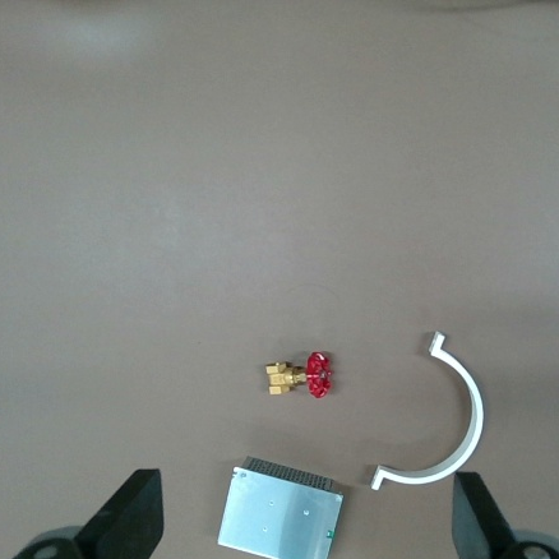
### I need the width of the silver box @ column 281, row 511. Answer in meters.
0.128 meters

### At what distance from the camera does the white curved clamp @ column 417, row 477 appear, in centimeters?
57.2 centimeters

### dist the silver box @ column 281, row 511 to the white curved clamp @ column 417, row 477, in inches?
6.4 inches

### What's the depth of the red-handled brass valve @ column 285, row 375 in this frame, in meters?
0.571 meters

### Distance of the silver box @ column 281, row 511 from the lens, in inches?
22.4 inches

